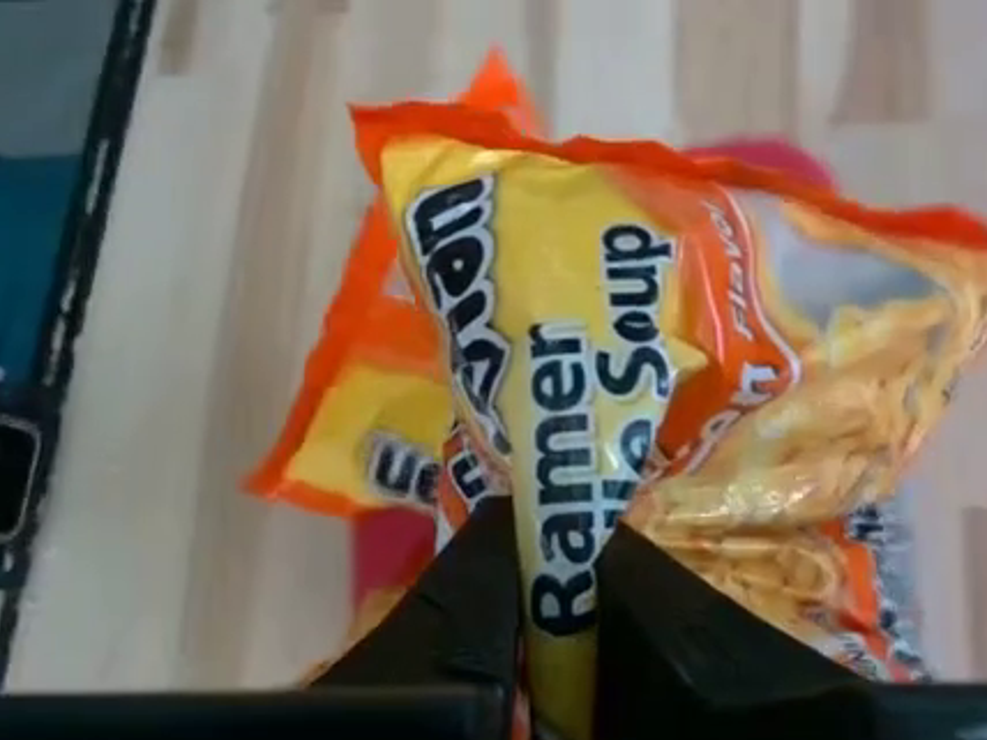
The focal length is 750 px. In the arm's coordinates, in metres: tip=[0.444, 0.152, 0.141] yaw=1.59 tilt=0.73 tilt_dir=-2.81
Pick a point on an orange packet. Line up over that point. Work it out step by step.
Orange packet: at (674, 439)
Where the gripper would land: (557, 538)
Gap right in the picture ≈ 0.018 m
Gap up in the picture ≈ 0.011 m
Picture right, in the arm's axes = (cos(yaw), sin(yaw)) = (cos(1.59), sin(1.59)) = (-0.019, 1.000)
Picture up, in the arm's axes = (-sin(yaw), cos(yaw)) = (-1.000, -0.019)
Move = gap right × picture right + gap up × picture up = 0.018 × (-0.019, 1.000) + 0.011 × (-1.000, -0.019) = (-0.011, 0.018) m
Goal = tip + move = (0.444, 0.152) + (-0.011, 0.018) = (0.433, 0.170) m
Length of the move = √((-0.011)² + 0.018²) = 0.021 m
Lined up already (within 0.02 m)? 0.021 ≥ 0.02, so no
